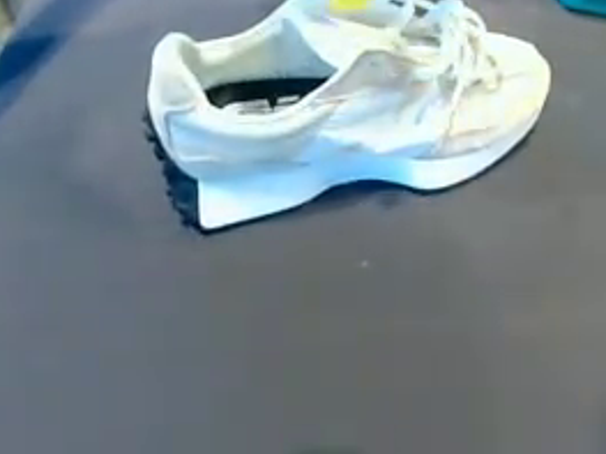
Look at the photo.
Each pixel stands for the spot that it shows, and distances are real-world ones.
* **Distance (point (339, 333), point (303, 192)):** 9.3 cm.
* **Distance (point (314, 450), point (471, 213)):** 18.8 cm.
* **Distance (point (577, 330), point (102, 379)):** 30.8 cm.
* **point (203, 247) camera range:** 31.9 cm.
